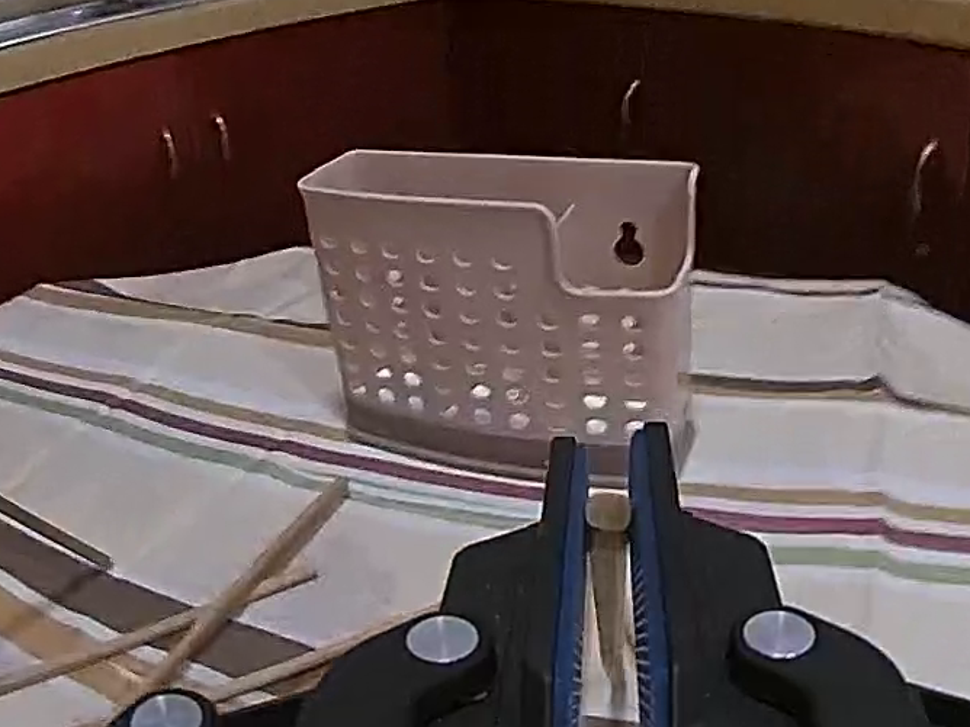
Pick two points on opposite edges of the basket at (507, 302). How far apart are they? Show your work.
True size ~ 15.7 cm
Edge pixels: (487, 465), (499, 156)
Size in pixels = sqrt((499 - 487)**2 + (465 - 156)**2) = 309 px
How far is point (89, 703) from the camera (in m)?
0.29
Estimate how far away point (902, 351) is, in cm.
56.1
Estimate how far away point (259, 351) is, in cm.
56.4
